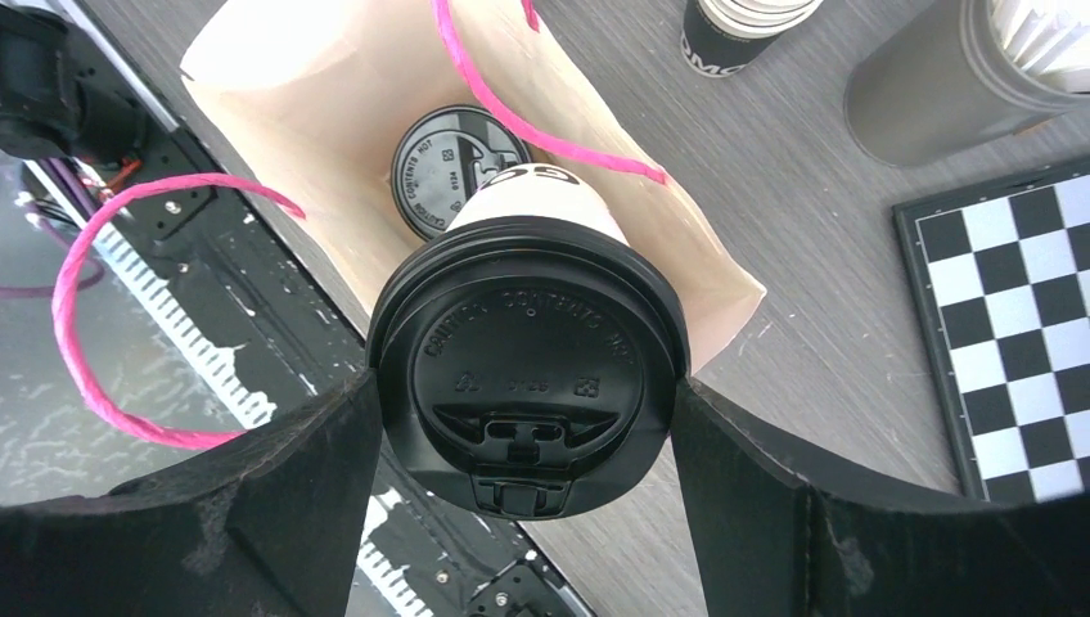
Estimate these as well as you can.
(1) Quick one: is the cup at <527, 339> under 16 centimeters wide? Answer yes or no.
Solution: yes
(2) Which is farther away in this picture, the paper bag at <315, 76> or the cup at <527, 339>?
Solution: the paper bag
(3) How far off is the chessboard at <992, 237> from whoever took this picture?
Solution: 43.5 centimeters
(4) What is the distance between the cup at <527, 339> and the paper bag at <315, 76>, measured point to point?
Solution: 19.5 centimeters
